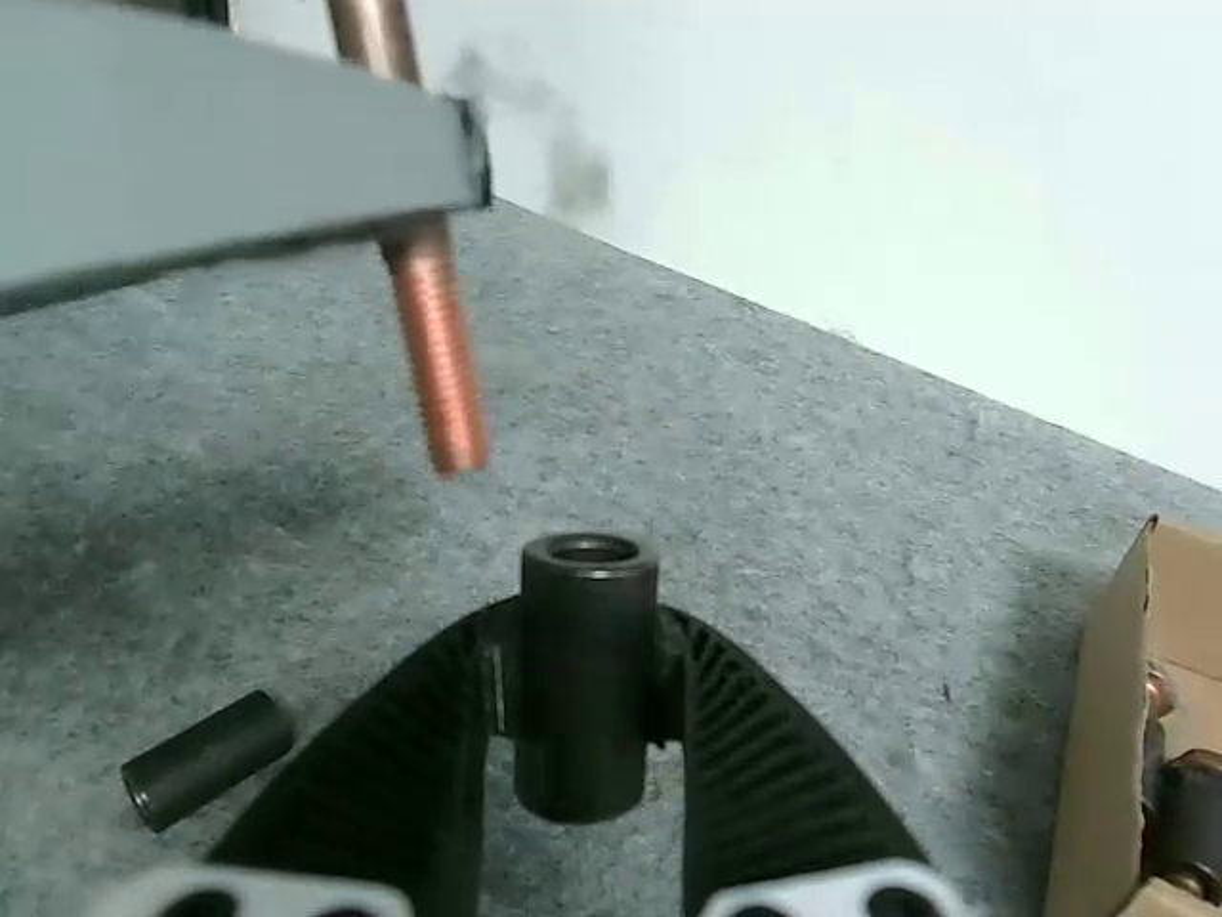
**Question:** How much is the width of the loose black sleeve near (207, 757)?
**Answer:** Around 1.7cm.

**Question:** Where along the depth axis is the loose black sleeve near (207, 757), counting from the camera?
**Answer:** Around 20.2cm.

